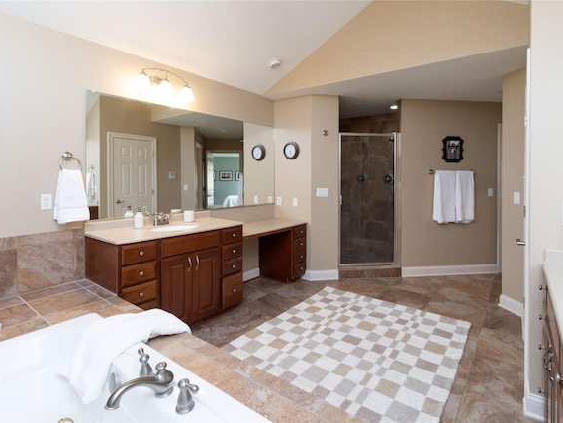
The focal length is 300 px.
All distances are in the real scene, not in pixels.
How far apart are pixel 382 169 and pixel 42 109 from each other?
372cm

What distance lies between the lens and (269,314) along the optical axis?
291 centimetres

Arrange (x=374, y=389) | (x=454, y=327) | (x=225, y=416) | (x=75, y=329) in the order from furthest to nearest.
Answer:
1. (x=454, y=327)
2. (x=374, y=389)
3. (x=75, y=329)
4. (x=225, y=416)

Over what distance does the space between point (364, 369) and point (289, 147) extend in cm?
277

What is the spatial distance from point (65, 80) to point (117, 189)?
871mm

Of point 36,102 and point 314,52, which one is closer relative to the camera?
point 36,102

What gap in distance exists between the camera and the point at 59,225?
2201 millimetres

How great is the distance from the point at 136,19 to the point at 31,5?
63 cm

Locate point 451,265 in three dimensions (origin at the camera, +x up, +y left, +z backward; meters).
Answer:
(-0.75, -2.35, -4.16)

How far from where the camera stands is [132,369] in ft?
3.86

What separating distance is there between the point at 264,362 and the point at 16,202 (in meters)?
2.01

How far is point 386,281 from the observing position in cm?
387

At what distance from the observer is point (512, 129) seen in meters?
3.04

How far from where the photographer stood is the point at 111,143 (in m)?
2.51

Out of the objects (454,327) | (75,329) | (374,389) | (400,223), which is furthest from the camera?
(400,223)

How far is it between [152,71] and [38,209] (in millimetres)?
1519

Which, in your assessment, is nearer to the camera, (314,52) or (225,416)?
(225,416)

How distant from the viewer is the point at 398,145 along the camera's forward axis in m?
4.05

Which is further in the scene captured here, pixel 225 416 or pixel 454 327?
pixel 454 327

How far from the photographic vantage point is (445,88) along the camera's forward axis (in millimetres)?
3498

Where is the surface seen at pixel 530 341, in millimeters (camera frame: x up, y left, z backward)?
(-689, -1326, -1605)

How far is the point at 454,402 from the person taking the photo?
176 centimetres

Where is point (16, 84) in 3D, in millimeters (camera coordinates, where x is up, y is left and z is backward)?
(835, 1749, -1974)
